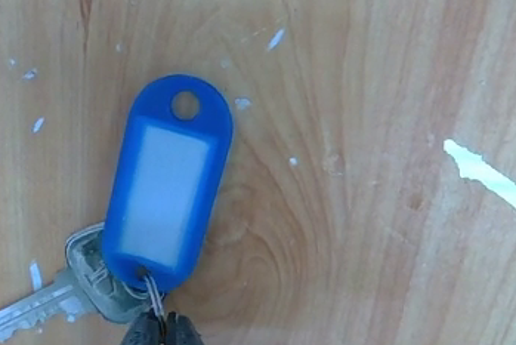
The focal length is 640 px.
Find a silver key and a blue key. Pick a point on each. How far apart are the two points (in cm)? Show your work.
Silver key: at (86, 290), depth ≈ 15.3 cm
Blue key: at (173, 153), depth ≈ 12.6 cm
Difference across the image ≈ 3.5 cm
Depth difference = 15.3 - 12.6 = 2.7 cm
Straight-line distance = √(difference across the image² + depth difference²) = √(3.5² + 2.7²) = 4.4 cm
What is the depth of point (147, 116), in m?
0.126
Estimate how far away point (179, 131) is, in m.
0.124
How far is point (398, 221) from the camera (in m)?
0.135
